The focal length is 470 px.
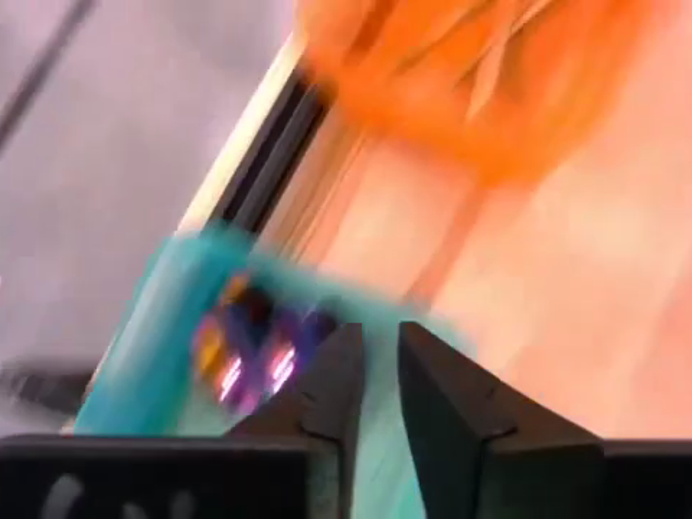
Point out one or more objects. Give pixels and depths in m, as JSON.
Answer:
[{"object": "teal bin", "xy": [159, 339], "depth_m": 0.191}]

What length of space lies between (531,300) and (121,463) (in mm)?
204

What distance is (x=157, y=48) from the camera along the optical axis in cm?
126.7

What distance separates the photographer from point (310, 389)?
7.1cm

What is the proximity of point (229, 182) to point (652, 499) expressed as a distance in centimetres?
23.0

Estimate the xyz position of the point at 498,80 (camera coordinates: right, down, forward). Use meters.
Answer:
(0.076, -0.090, 0.235)

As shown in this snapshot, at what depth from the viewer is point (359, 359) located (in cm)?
8.4

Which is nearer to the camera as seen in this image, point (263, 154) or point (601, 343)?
point (601, 343)

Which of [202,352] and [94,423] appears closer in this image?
[94,423]

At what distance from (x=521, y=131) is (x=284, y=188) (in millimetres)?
121

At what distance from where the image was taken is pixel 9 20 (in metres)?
1.402

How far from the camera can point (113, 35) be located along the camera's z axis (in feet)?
4.282

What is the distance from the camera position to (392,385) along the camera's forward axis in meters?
0.211

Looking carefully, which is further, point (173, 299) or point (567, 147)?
point (567, 147)

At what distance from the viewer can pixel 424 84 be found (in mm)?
241

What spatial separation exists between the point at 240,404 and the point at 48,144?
1352 mm

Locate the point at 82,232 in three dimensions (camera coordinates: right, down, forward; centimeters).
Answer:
(-67.4, -6.8, 118.2)

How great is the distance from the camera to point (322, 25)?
208 mm
